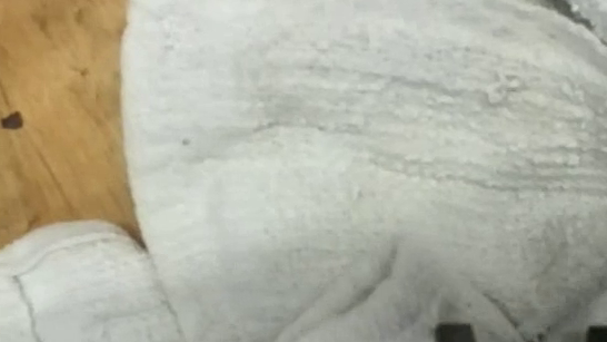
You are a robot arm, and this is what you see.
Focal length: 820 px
How much distance lies between the white cloth at [336, 108] and the surface at [583, 182], point to point?
Options: 5.7 cm | 3.1 cm
Answer: 5.7 cm
I need to know if the surface at [198, 155] is closer than 40 cm to the camera.
Options: Yes | No
Answer: Yes
What depth would a depth sensor at the camera report for the white cloth at [336, 108]?
Options: 18.7 cm | 11.5 cm
Answer: 18.7 cm
Say the depth of the surface at [499, 267].
Options: 8.0 cm | 3.7 cm | 38.1 cm | 17.5 cm
Answer: 17.5 cm
Is the surface at [224, 340] farther from the camera than the surface at [583, 182], or is it the other way around?
Options: the surface at [583, 182] | the surface at [224, 340]
Answer: the surface at [224, 340]
Need depth of the surface at [543, 240] from the camera.
Options: 17.3 cm | 36.3 cm
Answer: 17.3 cm
Depth to the surface at [429, 109], please.
Options: 18.1 cm | 11.8 cm
Answer: 18.1 cm
